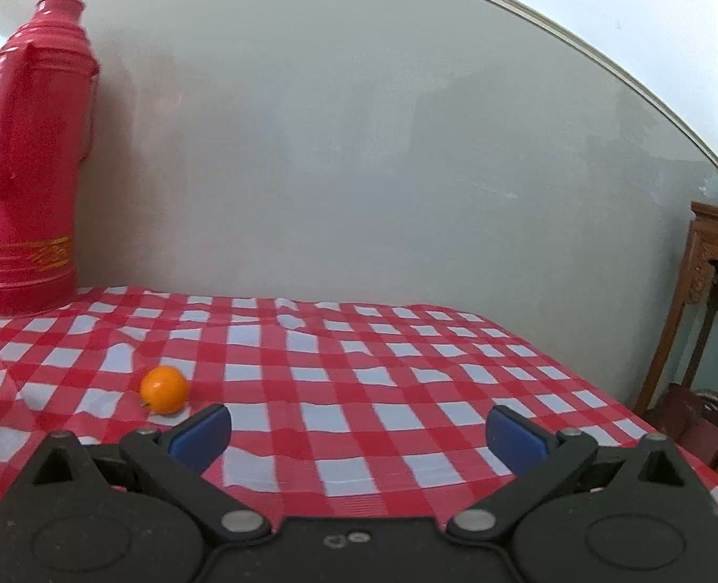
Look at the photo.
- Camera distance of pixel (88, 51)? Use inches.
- approx. 11.5 inches
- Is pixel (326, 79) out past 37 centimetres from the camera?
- yes
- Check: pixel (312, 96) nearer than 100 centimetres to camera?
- yes
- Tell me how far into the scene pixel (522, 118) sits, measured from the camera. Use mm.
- approx. 562 millimetres
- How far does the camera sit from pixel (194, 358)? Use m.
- approx. 0.308 metres
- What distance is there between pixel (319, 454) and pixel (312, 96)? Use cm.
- approx. 43.7 centimetres
